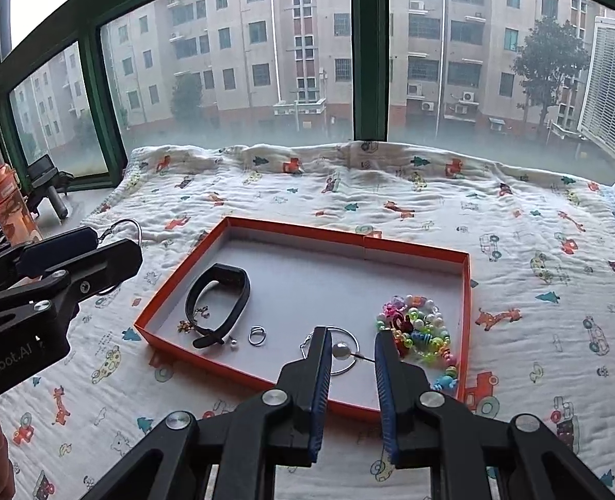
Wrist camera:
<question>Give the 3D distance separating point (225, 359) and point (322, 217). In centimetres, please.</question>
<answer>About 23.0 centimetres, straight-line.</answer>
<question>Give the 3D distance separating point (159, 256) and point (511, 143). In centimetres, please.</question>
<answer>About 60.4 centimetres, straight-line.</answer>
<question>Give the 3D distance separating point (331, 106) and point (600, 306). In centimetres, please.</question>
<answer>About 50.9 centimetres, straight-line.</answer>
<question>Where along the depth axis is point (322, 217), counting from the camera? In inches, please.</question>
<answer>Close to 16.8 inches.</answer>
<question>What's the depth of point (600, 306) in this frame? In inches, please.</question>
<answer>Looks like 9.5 inches.</answer>
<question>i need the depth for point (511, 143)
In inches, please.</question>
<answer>About 18.1 inches from the camera.</answer>
